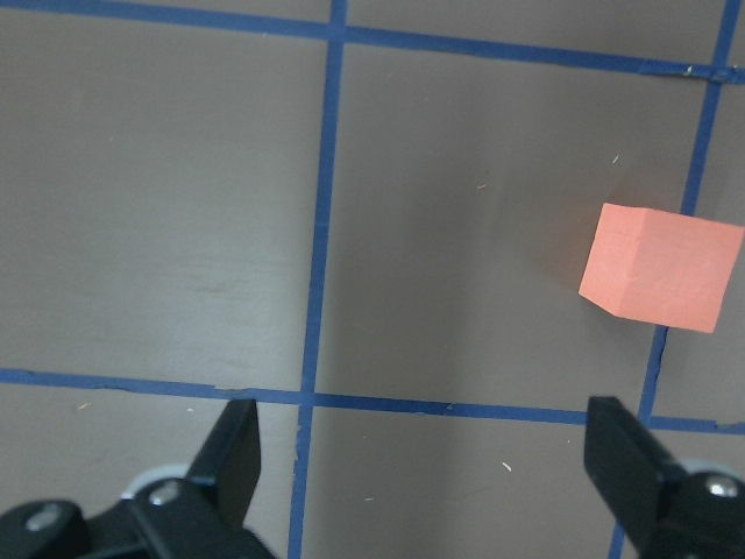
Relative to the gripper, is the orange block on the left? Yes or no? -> No.
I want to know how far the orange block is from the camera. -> ~30.9 cm.
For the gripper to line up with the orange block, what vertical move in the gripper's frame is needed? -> Up 1.3 cm.
